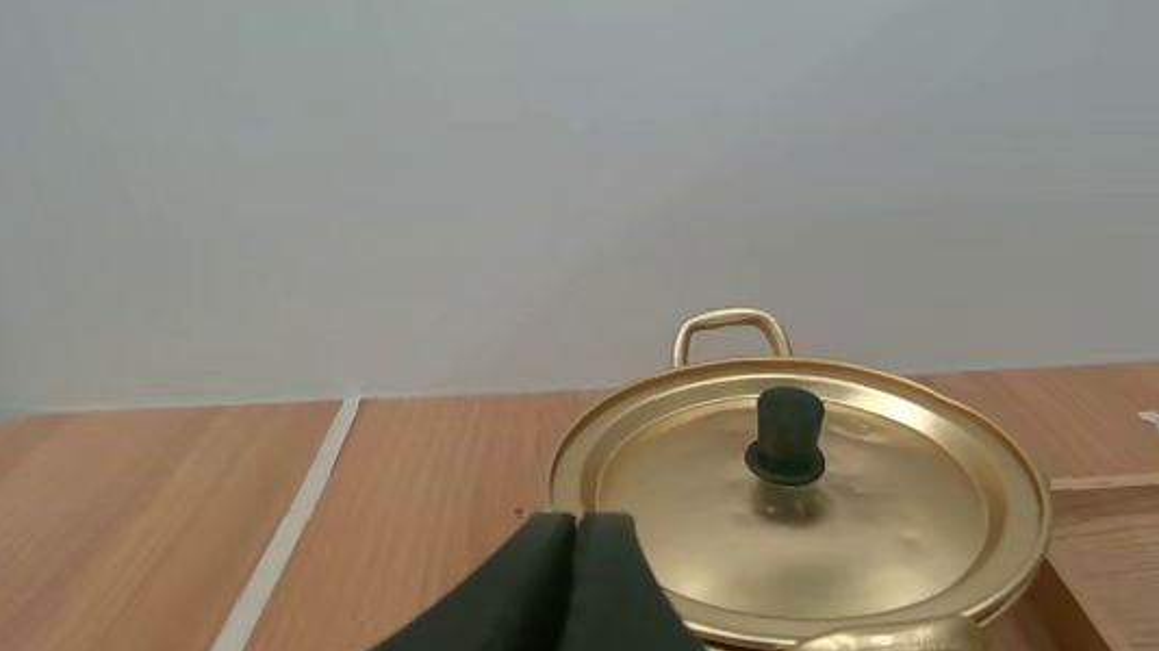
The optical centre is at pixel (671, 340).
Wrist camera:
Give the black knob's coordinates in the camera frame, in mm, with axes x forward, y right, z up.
[281, 37, -39]

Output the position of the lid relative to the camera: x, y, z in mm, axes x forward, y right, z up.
[275, 45, -50]

